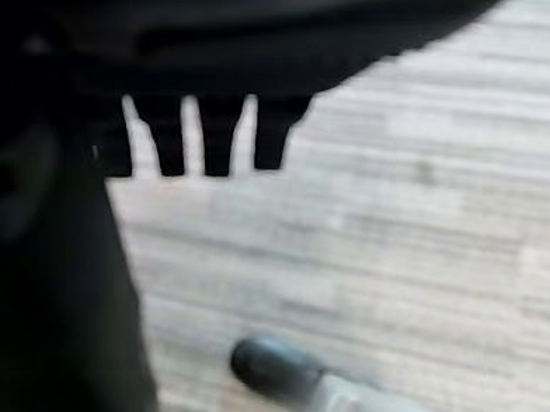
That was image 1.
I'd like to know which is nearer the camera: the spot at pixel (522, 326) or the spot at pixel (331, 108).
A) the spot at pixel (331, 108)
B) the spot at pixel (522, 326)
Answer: B) the spot at pixel (522, 326)
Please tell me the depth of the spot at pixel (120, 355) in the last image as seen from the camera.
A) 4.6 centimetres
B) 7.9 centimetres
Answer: B) 7.9 centimetres
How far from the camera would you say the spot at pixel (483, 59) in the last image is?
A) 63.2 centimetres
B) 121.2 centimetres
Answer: A) 63.2 centimetres
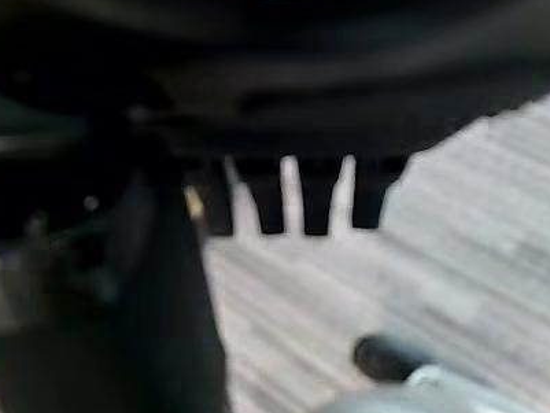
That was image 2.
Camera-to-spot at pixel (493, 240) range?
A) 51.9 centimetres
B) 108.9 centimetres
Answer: A) 51.9 centimetres
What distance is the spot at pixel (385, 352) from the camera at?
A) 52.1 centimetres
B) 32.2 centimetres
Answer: A) 52.1 centimetres
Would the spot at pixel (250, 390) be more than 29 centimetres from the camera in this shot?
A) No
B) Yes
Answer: B) Yes
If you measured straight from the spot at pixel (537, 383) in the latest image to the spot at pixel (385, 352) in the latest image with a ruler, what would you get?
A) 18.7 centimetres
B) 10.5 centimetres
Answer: A) 18.7 centimetres
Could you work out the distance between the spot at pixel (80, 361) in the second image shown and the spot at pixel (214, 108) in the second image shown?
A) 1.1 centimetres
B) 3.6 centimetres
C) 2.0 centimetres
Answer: B) 3.6 centimetres
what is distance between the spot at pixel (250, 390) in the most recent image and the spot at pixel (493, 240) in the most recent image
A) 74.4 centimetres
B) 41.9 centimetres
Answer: B) 41.9 centimetres
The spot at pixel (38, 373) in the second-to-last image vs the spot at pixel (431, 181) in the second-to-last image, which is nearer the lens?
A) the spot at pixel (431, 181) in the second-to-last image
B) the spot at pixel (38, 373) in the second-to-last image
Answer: B) the spot at pixel (38, 373) in the second-to-last image
